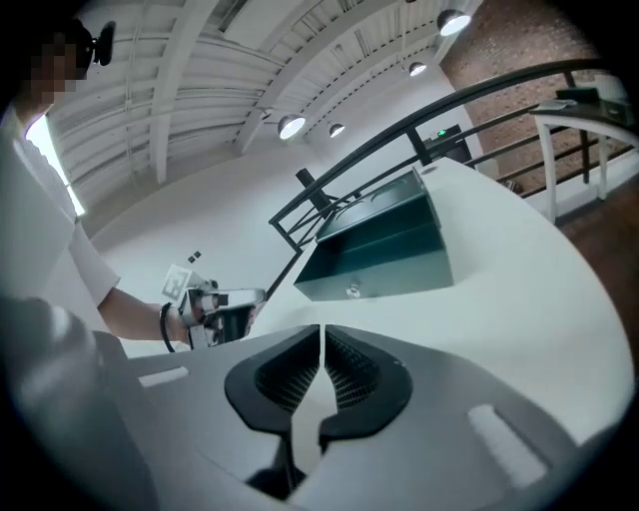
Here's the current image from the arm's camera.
(1) Please tell me the depth of the spot at column 211, row 250 as seen from the camera. (Unit: meters) No need to be exact. Return JSON.
Solution: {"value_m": 2.5}
(2) the depth at the spot at column 205, row 273? (Unit: meters) No need to be exact. Return JSON.
Solution: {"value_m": 2.3}
(3) Depth ordering question: the spot at column 366, row 124 in front of the spot at column 411, row 311 relative to the camera? Return JSON.
Solution: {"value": false}
(4) What's the distance from my viewpoint to the spot at column 351, row 128? (Unit: meters) No need to be exact. Return JSON.
Solution: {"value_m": 3.9}
(5) So how far away from us is the spot at column 191, row 173 in this picture? (Unit: meters) No need to be exact. Return JSON.
Solution: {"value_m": 2.4}
(6) please estimate depth for the spot at column 204, row 142
(Unit: meters) No need to be exact. Return JSON.
Solution: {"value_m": 2.3}
(7) Judging from the image, how far is the spot at column 366, row 124 from the spot at column 211, row 250? (Unit: meters) No need to be exact. Return JSON.
Solution: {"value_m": 5.3}
